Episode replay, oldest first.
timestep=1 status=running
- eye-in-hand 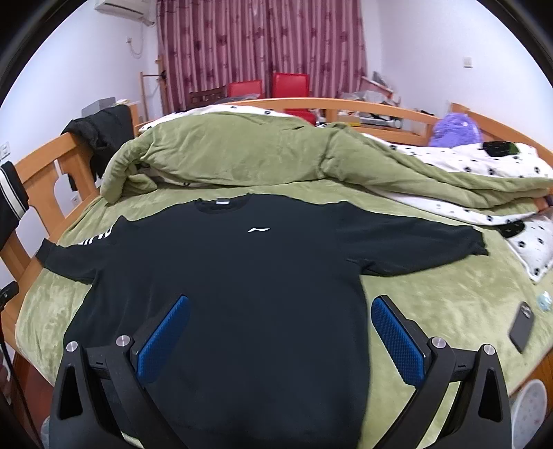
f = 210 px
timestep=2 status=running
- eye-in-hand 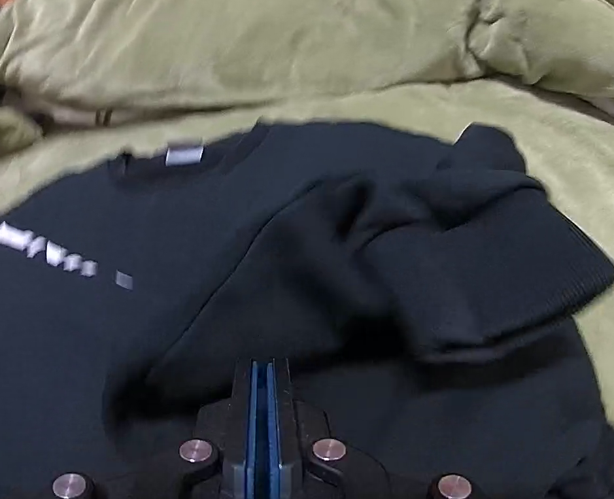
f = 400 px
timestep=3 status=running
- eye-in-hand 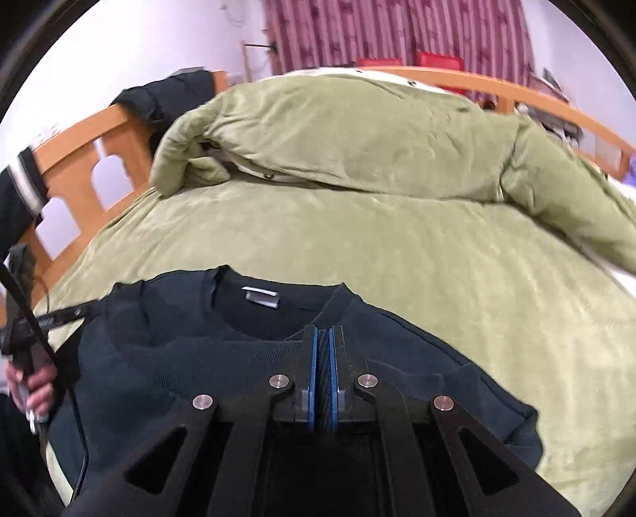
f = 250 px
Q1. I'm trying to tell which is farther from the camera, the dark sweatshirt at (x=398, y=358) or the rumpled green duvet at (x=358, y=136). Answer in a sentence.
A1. Between the rumpled green duvet at (x=358, y=136) and the dark sweatshirt at (x=398, y=358), the one that lies farther from the camera is the rumpled green duvet.

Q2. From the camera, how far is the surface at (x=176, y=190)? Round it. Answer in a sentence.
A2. Judging by eye, the surface at (x=176, y=190) is 62 cm from the camera.

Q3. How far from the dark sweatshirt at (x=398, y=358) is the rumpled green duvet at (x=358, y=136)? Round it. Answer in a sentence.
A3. The vector from the rumpled green duvet at (x=358, y=136) to the dark sweatshirt at (x=398, y=358) has a length of 42 cm.

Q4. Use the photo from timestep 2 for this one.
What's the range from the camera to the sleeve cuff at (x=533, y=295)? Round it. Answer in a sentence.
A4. The sleeve cuff at (x=533, y=295) is at a depth of 14 cm.

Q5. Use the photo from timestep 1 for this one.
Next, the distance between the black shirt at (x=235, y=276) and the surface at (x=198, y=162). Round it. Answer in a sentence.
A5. Taking depth into account, the black shirt at (x=235, y=276) and the surface at (x=198, y=162) are 49 cm apart.

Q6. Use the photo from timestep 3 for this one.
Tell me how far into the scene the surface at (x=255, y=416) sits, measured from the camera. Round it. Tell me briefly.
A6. The surface at (x=255, y=416) sits 6 cm from the camera.

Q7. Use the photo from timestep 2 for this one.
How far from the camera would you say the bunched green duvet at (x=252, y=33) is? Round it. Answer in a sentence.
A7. The range from the camera to the bunched green duvet at (x=252, y=33) is 44 cm.

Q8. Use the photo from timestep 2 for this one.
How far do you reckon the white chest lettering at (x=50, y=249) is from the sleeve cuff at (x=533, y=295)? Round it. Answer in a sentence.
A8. The real-world distance between the white chest lettering at (x=50, y=249) and the sleeve cuff at (x=533, y=295) is approximately 33 cm.

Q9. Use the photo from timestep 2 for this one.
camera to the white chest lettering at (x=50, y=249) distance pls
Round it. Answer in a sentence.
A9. Along the camera's viewing axis, the white chest lettering at (x=50, y=249) is 28 cm out.

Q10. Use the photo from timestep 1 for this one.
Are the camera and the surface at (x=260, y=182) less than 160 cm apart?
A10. Yes.

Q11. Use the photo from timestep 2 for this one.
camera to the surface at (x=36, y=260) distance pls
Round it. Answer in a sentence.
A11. In camera coordinates, the surface at (x=36, y=260) has a depth of 27 cm.

